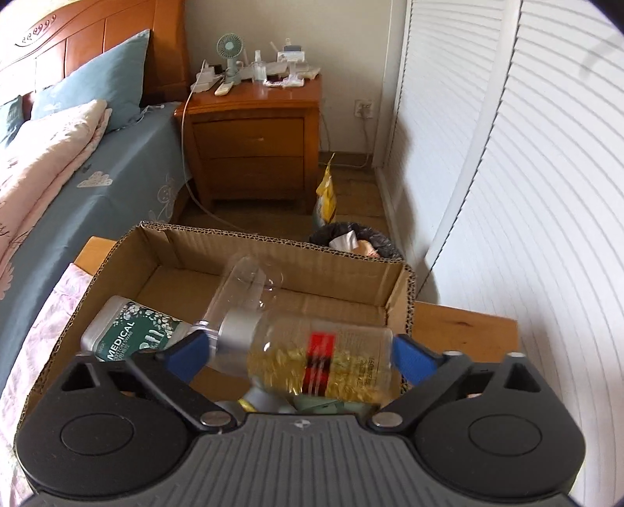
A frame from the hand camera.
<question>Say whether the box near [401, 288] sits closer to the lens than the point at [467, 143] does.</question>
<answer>Yep.</answer>
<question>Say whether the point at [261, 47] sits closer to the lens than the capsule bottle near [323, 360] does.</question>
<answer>Nope.</answer>
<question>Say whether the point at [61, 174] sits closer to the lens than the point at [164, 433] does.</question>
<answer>Nope.</answer>
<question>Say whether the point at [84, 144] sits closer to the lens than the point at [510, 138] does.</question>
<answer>Nope.</answer>
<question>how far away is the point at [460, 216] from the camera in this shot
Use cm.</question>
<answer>54.9 centimeters.</answer>
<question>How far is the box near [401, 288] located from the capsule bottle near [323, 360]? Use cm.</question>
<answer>12.0 centimeters.</answer>
